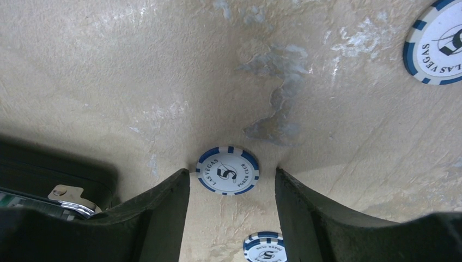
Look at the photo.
Left/right offset of the blue-and-white disc at <226, 167> with respect to the end effector? Answer in cm. Answer in JSON. Use signs: + is right.
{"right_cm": -0.3}
